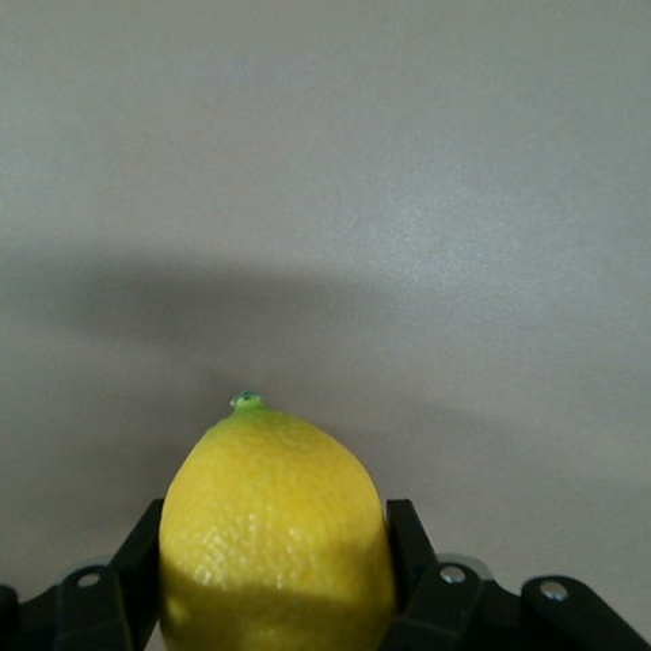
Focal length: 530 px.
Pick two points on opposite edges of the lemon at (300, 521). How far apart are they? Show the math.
Physical size ≈ 5.5 cm
Opposite edges: (162, 521), (384, 521)
Apparent size = 384 − 162 = 222 px
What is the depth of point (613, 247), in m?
0.223
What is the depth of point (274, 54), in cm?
21.9
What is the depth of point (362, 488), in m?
0.134
